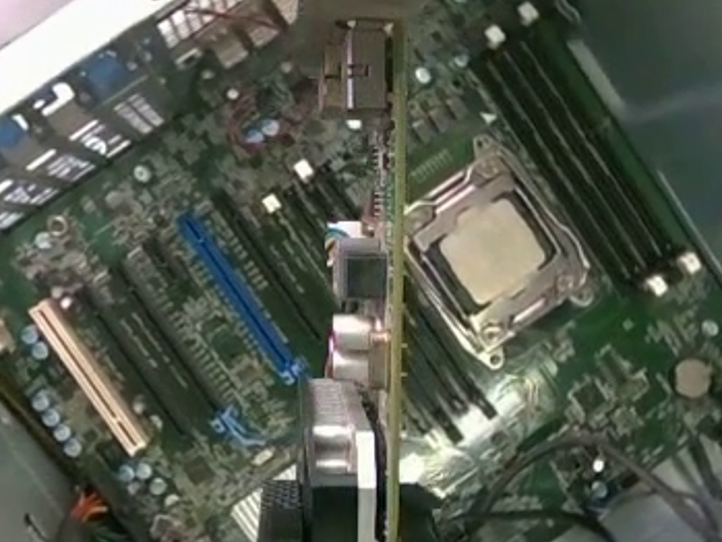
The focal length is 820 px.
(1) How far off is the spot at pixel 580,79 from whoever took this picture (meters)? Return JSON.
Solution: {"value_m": 0.417}
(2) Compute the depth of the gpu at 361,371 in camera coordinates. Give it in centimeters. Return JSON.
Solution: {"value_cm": 14.9}
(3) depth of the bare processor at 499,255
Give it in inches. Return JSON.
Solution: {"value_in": 16.2}
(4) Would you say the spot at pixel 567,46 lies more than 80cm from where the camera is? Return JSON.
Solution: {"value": false}
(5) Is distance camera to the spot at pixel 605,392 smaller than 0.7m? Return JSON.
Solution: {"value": true}
